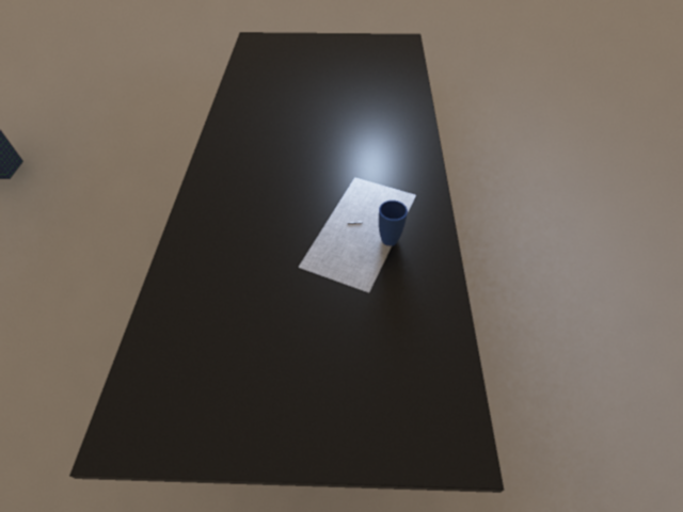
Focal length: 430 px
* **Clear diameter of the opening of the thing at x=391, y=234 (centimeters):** 6.7
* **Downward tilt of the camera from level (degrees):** 51
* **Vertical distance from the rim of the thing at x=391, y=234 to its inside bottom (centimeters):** 11.1
